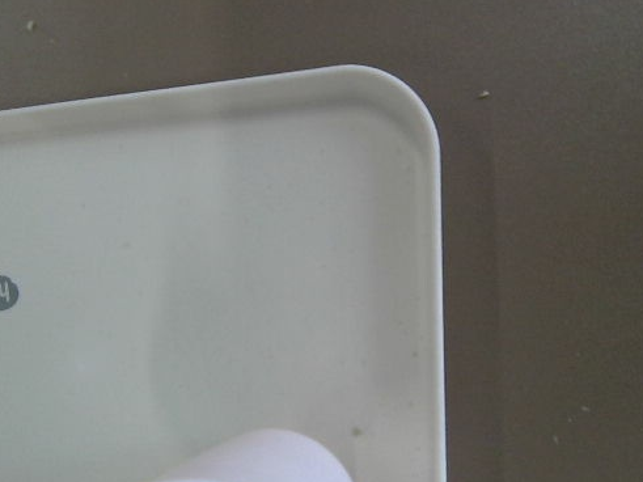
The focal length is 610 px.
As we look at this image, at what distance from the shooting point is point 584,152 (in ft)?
0.667

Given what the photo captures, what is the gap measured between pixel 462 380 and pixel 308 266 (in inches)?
2.72

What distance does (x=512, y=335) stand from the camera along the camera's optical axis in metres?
0.205

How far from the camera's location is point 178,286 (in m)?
0.245

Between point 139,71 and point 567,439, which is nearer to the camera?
point 567,439

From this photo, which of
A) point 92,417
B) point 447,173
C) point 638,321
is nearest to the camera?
point 638,321

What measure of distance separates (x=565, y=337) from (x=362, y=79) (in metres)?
0.112

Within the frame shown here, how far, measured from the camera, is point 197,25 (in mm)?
253

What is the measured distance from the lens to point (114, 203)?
0.258 m

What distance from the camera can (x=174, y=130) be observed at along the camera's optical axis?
0.251 meters

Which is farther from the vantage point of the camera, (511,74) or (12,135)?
(12,135)

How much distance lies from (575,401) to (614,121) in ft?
0.303

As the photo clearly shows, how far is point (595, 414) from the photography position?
195mm

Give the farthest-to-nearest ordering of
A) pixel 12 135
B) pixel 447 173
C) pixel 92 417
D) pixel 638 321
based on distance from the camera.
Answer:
pixel 12 135
pixel 92 417
pixel 447 173
pixel 638 321

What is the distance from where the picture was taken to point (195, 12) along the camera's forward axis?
25.4 centimetres

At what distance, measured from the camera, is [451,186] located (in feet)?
0.707

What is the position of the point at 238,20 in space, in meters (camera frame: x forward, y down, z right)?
(0.248, -0.089, -0.033)

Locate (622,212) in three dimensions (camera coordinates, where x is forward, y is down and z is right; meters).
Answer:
(0.198, -0.009, 0.097)

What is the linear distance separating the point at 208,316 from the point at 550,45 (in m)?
0.159

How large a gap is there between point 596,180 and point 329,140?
0.306 feet

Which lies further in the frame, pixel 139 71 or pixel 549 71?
pixel 139 71

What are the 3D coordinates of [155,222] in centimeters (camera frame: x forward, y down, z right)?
(25.1, -0.8, -6.9)

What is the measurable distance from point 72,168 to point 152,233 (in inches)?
2.01
